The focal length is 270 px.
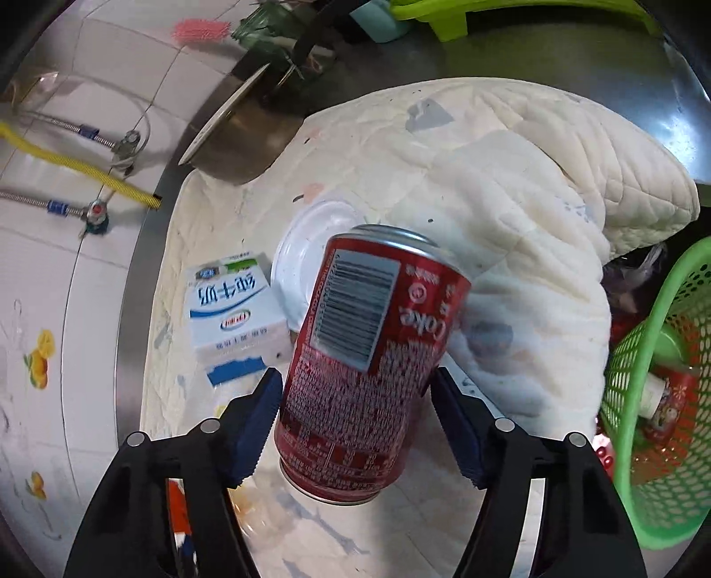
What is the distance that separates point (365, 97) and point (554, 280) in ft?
0.846

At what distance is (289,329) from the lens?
17.5 centimetres

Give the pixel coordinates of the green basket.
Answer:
[653,400]

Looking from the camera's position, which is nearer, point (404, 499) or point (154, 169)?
point (404, 499)

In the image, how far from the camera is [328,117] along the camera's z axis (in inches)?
10.23

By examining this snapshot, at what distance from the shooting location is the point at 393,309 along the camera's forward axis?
0.089 meters

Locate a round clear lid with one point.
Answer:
[307, 262]

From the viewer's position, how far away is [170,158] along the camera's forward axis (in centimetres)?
37.4

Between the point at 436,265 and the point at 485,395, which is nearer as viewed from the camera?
the point at 436,265

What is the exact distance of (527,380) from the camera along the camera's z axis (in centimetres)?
10.5

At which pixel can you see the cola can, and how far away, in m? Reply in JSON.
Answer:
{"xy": [365, 364], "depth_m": 0.091}

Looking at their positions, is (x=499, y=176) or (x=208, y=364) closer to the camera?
(x=499, y=176)

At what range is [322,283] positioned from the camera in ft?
0.339

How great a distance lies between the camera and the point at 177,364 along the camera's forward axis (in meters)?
0.364

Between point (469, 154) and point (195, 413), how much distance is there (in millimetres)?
403

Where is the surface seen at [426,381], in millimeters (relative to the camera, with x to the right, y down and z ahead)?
(28, 31, 100)

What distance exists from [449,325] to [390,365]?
0.090ft

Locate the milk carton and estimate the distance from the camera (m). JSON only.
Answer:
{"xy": [235, 320], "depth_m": 0.162}

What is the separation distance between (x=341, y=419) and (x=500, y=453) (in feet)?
0.180

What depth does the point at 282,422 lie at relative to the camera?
103 millimetres

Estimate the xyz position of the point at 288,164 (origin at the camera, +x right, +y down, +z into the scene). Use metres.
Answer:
(-0.076, -0.157, 0.278)
